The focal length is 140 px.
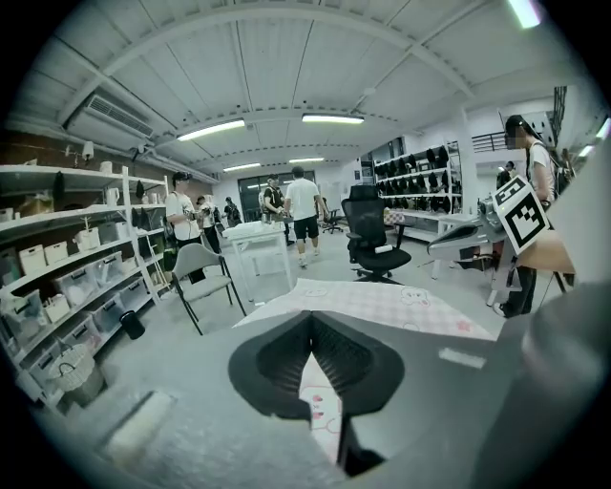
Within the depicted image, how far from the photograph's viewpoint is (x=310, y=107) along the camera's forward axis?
2182 mm

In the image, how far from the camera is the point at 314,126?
9.592 ft

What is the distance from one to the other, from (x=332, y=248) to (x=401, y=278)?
1686 mm

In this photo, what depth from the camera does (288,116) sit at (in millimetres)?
2220

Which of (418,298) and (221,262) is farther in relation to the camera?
(221,262)

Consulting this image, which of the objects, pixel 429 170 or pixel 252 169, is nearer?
pixel 429 170

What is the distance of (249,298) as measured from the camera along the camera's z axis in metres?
1.589

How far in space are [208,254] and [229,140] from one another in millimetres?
3241

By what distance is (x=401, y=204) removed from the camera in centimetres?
293.0

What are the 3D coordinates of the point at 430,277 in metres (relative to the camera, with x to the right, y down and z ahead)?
(1.604, 0.490, 1.512)

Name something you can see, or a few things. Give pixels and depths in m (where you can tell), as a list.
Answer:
- white table (255, 239)
- cloth (382, 303): 0.350 m

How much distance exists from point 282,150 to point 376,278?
4.555 m

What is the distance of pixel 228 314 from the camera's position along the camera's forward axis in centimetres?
139.8

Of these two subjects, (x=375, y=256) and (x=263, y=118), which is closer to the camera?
(x=375, y=256)

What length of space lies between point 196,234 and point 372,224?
225.4 cm

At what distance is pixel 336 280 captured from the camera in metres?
1.898

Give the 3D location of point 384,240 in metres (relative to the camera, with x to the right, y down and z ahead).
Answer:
(0.915, 0.002, 1.590)

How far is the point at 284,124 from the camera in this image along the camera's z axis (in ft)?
8.868
